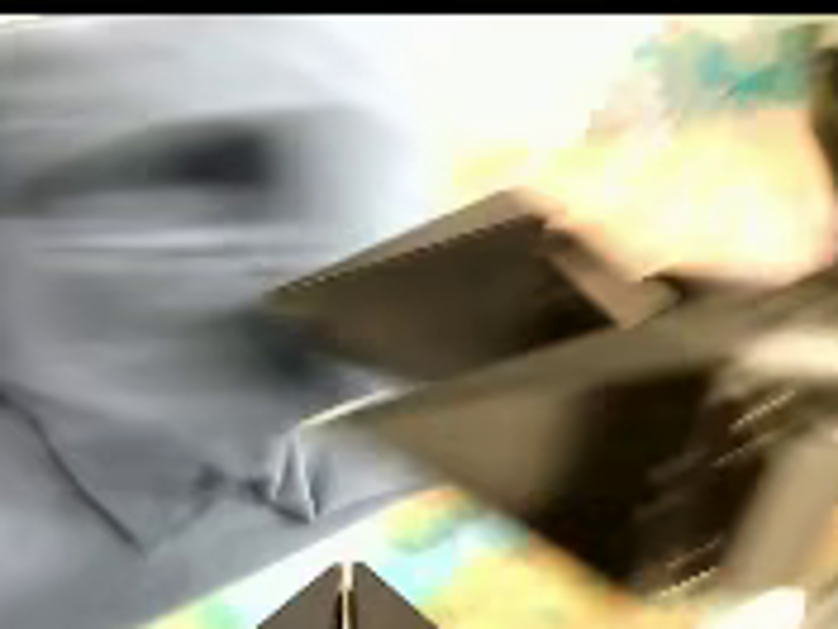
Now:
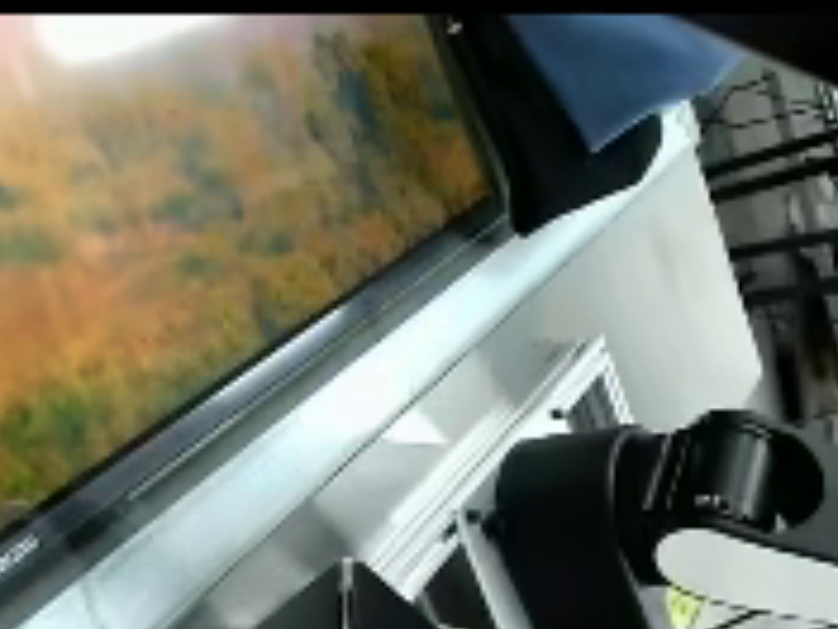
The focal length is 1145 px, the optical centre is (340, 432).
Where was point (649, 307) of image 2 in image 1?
out of view
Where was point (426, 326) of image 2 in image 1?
out of view
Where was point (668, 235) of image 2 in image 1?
out of view
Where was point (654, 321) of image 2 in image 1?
out of view
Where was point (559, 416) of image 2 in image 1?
out of view
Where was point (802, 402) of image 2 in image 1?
out of view
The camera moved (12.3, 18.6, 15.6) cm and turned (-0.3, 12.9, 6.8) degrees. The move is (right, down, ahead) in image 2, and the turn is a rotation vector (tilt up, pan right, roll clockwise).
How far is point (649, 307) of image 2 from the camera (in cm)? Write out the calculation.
Same point in image 1: out of view, so can't triangulate
Depth by eye ≈ 91.9 cm
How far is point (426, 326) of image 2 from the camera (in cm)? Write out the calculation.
Same point in image 1: out of view, so can't triangulate
Depth by eye ≈ 65.6 cm
